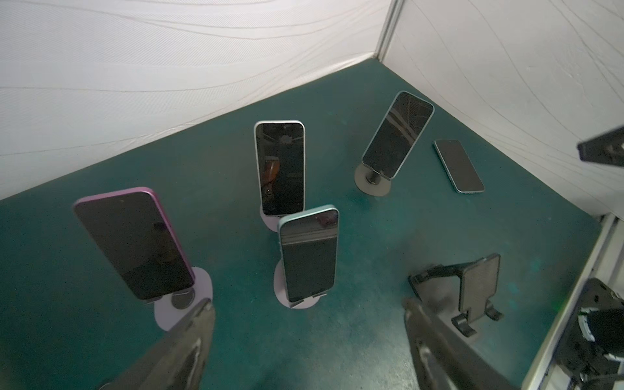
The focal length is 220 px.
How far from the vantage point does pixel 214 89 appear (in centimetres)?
49.8

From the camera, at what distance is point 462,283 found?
0.911 feet

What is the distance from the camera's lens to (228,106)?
1.800 feet

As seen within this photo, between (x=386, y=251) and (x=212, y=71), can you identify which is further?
(x=212, y=71)

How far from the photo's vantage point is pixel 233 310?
333 millimetres

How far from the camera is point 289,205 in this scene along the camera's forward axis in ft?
1.163

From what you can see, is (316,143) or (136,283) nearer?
(136,283)

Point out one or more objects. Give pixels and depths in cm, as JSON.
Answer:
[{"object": "teal phone", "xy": [309, 253], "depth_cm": 26.1}, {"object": "silver-edged phone", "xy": [279, 169], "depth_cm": 32.7}, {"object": "purple phone", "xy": [133, 243], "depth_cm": 23.6}]

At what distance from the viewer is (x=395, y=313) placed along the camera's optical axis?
354mm

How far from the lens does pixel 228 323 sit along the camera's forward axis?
0.324m

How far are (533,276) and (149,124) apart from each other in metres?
0.810

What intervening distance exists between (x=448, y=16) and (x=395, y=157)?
469 mm

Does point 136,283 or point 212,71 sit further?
point 212,71

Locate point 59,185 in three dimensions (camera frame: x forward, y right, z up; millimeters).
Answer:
(403, -461, 4)

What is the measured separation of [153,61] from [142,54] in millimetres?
17

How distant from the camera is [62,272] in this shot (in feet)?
1.099

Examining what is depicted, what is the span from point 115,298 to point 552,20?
0.939 m

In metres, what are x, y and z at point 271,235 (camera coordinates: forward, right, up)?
(0.397, -0.068, -0.081)
